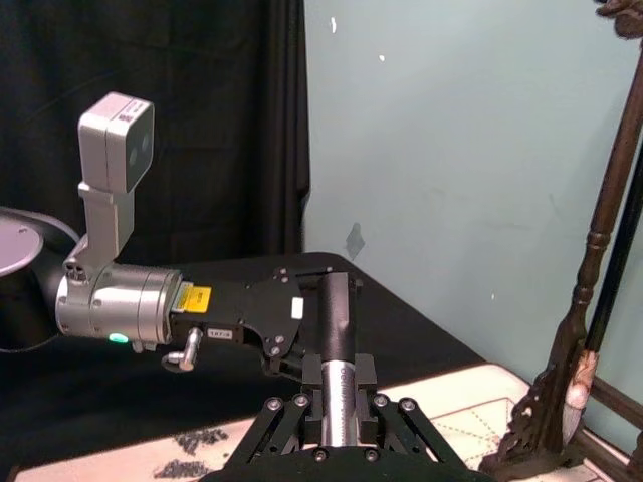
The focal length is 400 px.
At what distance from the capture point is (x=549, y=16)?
395mm

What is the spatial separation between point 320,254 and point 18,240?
56.3 centimetres

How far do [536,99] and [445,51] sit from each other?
16.4cm

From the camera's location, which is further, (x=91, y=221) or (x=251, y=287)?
(x=251, y=287)

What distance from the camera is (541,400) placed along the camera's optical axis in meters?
0.30

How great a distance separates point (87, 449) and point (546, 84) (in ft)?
1.83

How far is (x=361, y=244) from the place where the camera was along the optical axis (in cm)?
76.2

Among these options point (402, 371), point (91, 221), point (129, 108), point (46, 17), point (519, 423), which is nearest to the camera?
point (129, 108)

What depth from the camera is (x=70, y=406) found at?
0.39m

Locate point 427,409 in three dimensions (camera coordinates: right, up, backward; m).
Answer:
(0.107, -0.166, -0.388)

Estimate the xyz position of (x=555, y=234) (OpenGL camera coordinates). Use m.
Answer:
(0.241, 0.007, -0.401)

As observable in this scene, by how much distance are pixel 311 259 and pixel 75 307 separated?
1.645ft

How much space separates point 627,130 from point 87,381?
52.4 cm

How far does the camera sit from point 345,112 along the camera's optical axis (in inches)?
30.96

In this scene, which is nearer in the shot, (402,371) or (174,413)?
(174,413)

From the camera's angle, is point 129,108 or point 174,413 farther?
point 174,413

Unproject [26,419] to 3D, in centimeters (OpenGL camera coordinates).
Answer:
(-28.0, -17.1, -37.5)

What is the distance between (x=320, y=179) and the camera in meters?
0.91

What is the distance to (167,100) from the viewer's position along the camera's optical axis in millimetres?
795

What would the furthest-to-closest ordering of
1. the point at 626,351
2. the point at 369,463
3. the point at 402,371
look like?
the point at 402,371 > the point at 626,351 > the point at 369,463

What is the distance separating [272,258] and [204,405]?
14.04 inches

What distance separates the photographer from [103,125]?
0.20m

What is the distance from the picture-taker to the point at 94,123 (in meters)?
0.20
